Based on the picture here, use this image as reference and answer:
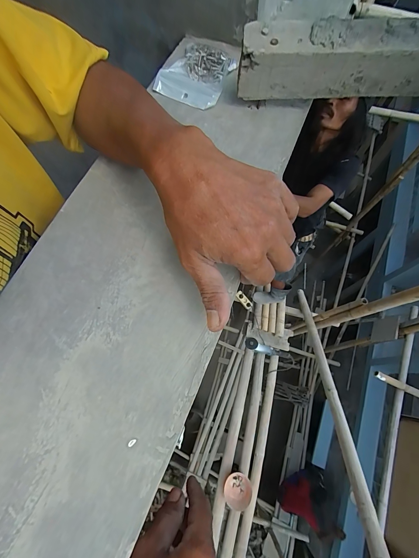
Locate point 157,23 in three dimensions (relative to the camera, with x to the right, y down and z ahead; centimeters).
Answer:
(-7.6, -37.7, 39.0)

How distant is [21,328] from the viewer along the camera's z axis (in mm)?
235

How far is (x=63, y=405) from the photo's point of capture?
213mm

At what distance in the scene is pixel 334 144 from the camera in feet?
3.409

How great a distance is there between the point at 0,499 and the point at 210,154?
289mm

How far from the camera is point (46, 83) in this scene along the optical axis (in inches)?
9.19

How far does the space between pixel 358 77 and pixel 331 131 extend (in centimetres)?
84.4

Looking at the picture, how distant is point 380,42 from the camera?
0.851ft

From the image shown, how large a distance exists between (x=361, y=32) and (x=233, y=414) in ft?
7.174

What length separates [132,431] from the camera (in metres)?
0.207

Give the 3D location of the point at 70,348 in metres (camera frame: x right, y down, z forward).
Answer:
(-0.121, 0.060, 0.229)

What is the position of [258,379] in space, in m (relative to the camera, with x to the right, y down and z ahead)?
(0.394, 0.813, 2.147)

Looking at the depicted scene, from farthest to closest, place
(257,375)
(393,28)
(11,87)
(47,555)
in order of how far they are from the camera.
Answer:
1. (257,375)
2. (393,28)
3. (11,87)
4. (47,555)

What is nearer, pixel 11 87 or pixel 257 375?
pixel 11 87

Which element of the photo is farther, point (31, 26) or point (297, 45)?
point (297, 45)

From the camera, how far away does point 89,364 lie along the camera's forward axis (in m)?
0.225

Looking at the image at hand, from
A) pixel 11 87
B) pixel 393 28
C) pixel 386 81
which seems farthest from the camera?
pixel 386 81

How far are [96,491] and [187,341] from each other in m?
0.124

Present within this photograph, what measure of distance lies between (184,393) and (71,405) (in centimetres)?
9.1

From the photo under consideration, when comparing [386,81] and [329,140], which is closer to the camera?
[386,81]

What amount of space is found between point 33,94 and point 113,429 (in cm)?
29.2

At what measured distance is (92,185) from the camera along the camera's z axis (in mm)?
290

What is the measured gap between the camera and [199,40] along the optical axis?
360 mm
